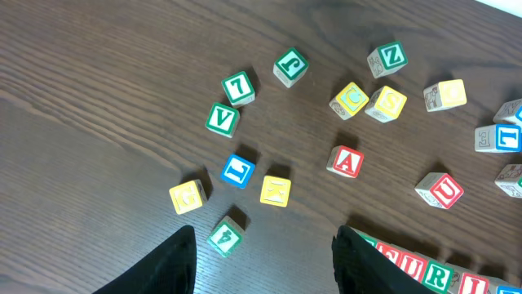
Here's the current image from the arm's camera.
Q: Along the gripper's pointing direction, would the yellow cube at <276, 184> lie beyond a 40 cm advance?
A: No.
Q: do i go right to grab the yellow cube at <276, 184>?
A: Yes.
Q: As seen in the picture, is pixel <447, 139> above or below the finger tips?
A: In the picture, pixel <447, 139> is above the finger tips.
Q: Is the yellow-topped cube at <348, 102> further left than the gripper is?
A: No.
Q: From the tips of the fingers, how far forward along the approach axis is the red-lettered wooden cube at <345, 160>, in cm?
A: 19.1 cm along the approach axis.
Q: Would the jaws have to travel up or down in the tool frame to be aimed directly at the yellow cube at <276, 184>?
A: To aim directly at the yellow cube at <276, 184>, the end effector must shift, in its own frame, down.
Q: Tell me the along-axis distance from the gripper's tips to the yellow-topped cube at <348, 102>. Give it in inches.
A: 8.8 in ahead.
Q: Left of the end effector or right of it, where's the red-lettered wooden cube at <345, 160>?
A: Easy: right.
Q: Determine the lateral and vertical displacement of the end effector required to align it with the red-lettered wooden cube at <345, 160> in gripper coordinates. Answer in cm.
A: You'd move 9.3 cm to the right and 7.3 cm down.
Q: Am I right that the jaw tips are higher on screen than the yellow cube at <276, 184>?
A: No.
